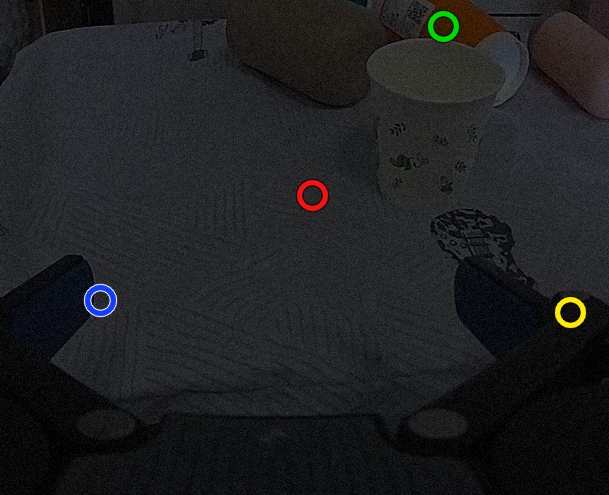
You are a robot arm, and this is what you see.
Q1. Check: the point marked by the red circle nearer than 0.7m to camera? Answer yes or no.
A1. Yes.

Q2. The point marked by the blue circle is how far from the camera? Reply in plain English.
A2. Along the camera's viewing axis, the point marked by the blue circle is 0.247m out.

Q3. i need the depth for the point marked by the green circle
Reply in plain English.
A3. In camera coordinates, the point marked by the green circle has a depth of 0.400m.

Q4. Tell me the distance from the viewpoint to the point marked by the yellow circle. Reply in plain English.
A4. Seen from the camera, the point marked by the yellow circle lies at a depth of 0.092m.

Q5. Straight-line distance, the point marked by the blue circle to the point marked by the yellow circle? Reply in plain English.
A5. The straight-line distance between the point marked by the blue circle and the point marked by the yellow circle is 0.208m.

